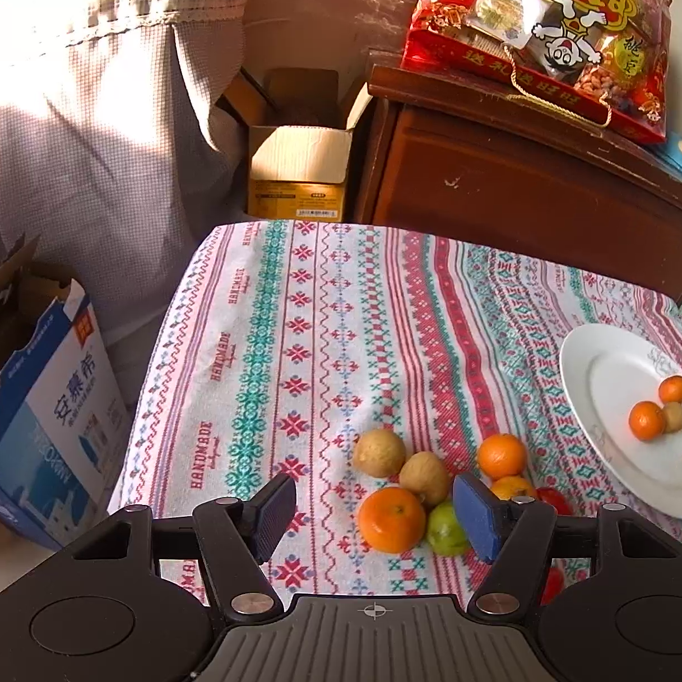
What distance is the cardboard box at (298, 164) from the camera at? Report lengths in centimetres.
~45.3 centimetres
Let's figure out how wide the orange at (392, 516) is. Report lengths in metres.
~0.032 metres
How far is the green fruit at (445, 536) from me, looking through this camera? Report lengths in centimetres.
~18.9 centimetres
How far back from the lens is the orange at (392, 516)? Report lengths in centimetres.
~18.8 centimetres
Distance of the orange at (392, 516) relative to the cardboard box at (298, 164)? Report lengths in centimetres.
~43.1 centimetres
